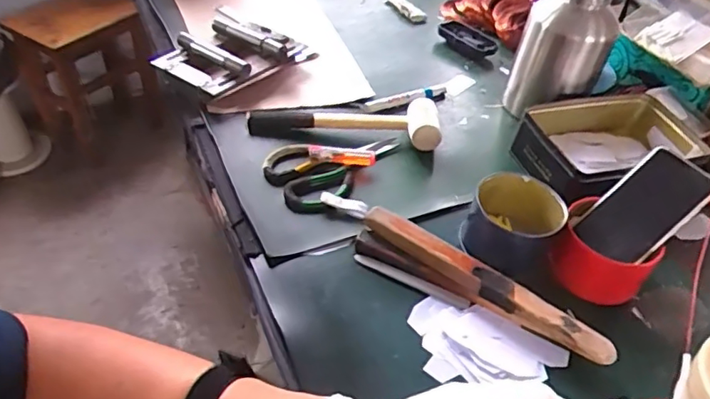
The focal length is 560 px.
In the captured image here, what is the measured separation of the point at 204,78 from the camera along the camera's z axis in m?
0.805

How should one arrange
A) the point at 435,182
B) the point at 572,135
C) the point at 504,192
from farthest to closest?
the point at 572,135, the point at 435,182, the point at 504,192

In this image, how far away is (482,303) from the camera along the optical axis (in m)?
0.581

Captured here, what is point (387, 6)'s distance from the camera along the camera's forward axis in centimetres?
110.5

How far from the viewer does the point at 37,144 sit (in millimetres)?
1777

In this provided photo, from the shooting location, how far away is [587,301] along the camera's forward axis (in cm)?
61.5

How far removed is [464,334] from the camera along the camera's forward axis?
55.4 cm

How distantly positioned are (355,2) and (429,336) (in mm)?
748

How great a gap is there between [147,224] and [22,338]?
4.172 feet

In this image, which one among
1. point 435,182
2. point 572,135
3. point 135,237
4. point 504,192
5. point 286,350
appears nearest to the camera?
point 286,350

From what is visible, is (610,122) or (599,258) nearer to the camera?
(599,258)

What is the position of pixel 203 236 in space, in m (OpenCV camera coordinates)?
(-0.451, 0.111, 1.668)

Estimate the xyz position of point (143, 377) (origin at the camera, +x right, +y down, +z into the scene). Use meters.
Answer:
(-0.136, 0.115, 0.359)

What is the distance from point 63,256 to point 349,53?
1.122 metres

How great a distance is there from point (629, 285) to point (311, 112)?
449mm

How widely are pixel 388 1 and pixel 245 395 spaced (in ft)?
3.000

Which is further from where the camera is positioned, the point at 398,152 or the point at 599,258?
the point at 398,152

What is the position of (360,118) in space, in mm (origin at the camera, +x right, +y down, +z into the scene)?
(7, -113, 781)

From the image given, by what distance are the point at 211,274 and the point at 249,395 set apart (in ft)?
4.065

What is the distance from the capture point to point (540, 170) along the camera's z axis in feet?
2.355

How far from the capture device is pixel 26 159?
1803 millimetres

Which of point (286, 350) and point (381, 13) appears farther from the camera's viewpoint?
point (381, 13)

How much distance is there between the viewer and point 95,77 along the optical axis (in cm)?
193.4
